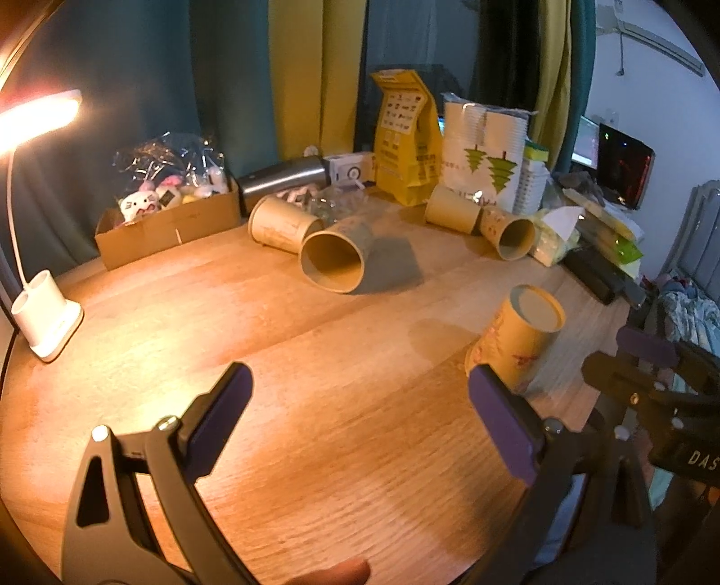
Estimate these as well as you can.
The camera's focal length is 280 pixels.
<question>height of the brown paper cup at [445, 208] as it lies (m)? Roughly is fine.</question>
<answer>Approx. 0.06 metres</answer>
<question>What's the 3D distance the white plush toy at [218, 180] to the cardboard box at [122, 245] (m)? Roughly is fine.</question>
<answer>Approx. 0.20 metres</answer>
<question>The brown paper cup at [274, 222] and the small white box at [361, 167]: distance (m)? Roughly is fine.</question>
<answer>Approx. 0.30 metres</answer>
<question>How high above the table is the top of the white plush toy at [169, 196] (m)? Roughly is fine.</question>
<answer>Approx. 0.09 metres</answer>
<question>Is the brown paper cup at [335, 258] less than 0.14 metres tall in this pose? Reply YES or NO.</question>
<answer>YES</answer>
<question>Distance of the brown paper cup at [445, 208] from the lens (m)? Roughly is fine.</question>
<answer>Approx. 0.40 metres</answer>
